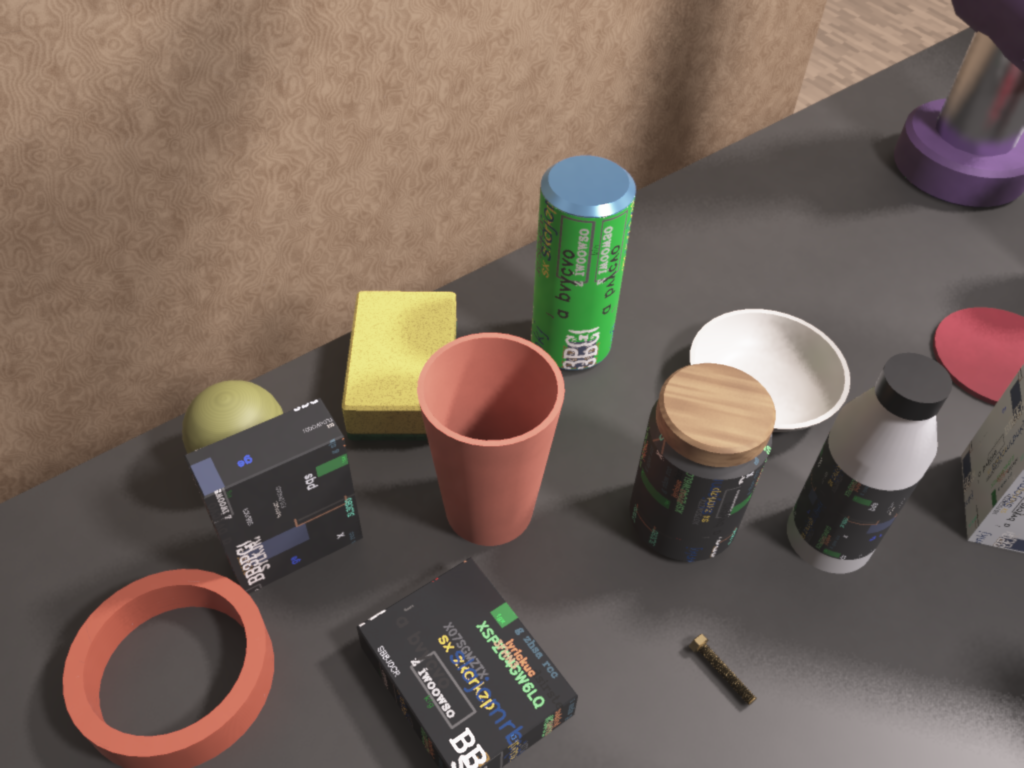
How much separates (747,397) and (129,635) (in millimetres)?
336

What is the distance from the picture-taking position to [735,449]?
431 mm

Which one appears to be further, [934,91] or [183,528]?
[934,91]

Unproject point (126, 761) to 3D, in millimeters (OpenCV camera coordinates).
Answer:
(-176, 172, 421)

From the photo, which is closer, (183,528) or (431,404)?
(431,404)

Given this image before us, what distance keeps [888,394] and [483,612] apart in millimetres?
218

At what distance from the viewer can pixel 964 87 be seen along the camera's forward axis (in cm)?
68.1

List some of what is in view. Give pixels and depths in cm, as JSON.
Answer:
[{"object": "box", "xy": [466, 671], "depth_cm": 44.0}]

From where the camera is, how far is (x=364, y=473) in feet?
1.779

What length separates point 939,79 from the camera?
32.83 inches

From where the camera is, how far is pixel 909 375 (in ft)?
1.371

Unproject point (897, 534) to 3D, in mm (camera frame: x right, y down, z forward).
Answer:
(219, 86, 525)

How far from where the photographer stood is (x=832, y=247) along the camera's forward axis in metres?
0.682

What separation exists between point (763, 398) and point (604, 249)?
12.8 cm

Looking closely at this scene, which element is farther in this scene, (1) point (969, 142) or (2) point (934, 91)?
(2) point (934, 91)

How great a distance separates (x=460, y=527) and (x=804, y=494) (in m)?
0.187

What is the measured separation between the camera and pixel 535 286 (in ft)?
1.858

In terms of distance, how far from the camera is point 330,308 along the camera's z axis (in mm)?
1008
